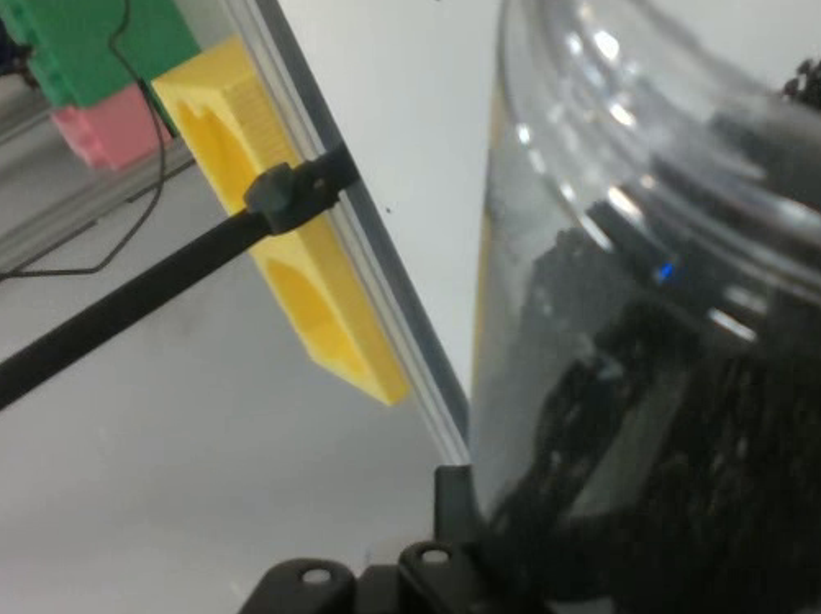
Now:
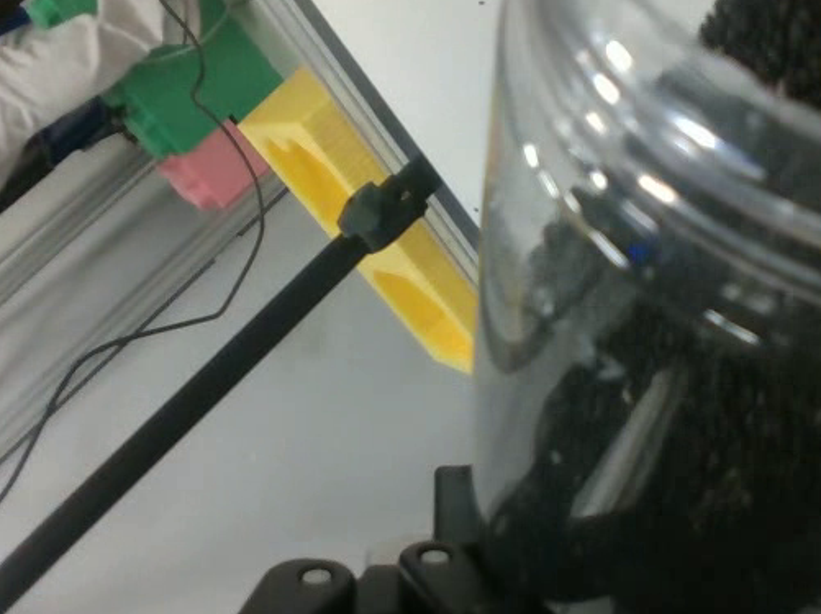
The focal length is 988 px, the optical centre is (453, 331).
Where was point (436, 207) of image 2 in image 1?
[345, 203]
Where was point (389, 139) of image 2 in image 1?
[309, 125]
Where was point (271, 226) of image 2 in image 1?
[166, 196]
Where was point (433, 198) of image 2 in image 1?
[344, 193]
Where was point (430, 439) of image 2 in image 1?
[291, 441]
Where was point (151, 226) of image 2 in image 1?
[34, 176]
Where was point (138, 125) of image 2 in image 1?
[41, 69]
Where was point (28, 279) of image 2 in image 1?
out of view
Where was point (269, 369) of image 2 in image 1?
[134, 343]
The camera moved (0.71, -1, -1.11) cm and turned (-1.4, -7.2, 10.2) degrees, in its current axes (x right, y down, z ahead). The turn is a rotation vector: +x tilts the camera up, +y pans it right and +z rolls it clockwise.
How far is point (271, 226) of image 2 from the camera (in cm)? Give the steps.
Same point in image 1: (166, 196)
Lens distortion: small
Corrected for the turn = (166, 196) rotated by (1.4, 7.2, -10.2) degrees = (275, 217)
Disparity in y = 217 - 226 = -9 px, too small to triangulate
Depth by eye ~ 192.8 cm
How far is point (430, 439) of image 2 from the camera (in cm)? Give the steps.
Same point in image 1: (291, 441)
Lens distortion: small
Corrected for the turn = (291, 441) rotated by (1.4, 7.2, -10.2) degrees = (436, 431)
Disparity in y = 431 - 439 = -8 px, too small to triangulate
Depth by eye ~ 113.9 cm
